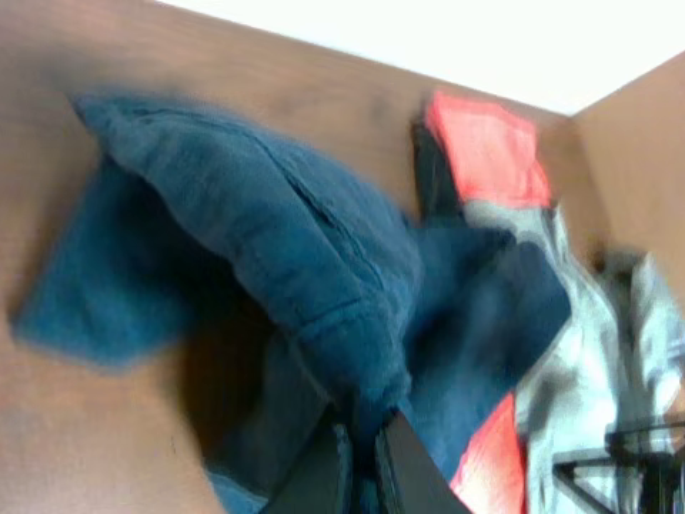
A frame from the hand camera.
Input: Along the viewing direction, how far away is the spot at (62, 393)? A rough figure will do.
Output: 30 centimeters.
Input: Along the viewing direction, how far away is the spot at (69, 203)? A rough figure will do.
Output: 34 centimeters.
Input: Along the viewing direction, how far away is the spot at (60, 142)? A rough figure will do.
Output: 35 centimeters.
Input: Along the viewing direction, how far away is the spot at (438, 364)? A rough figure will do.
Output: 42 centimeters.
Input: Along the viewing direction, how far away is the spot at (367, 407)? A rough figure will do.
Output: 9 centimeters.
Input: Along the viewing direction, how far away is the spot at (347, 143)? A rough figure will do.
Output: 52 centimeters.
